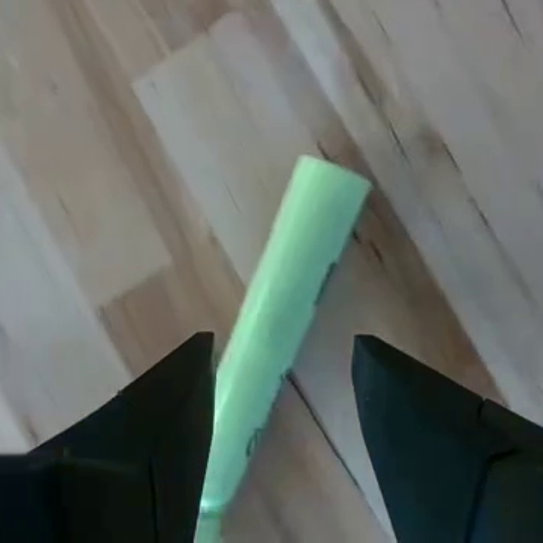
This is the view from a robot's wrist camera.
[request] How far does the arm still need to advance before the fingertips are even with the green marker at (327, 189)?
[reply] I'd say 1.4 cm.
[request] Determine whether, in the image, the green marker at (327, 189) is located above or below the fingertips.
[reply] The green marker at (327, 189) appears above the fingertips in the image.
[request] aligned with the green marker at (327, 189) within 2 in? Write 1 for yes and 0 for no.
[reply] 1
